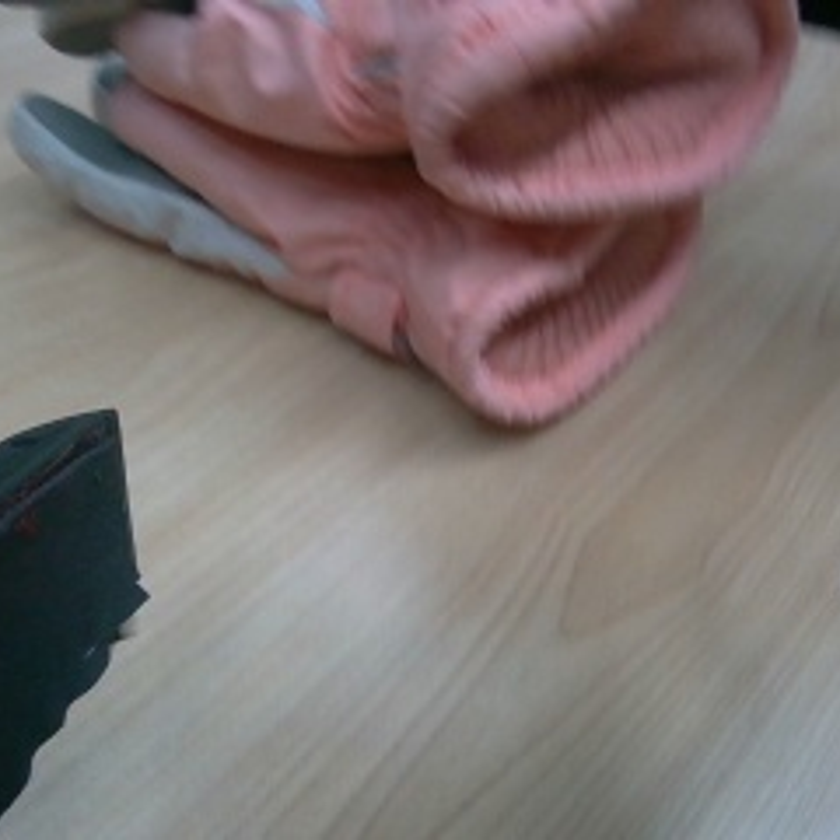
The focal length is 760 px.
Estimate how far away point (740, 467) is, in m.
0.180
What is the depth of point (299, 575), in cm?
15.8
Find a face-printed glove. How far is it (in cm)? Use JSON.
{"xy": [519, 306], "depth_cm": 17.4}
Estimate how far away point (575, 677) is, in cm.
14.3
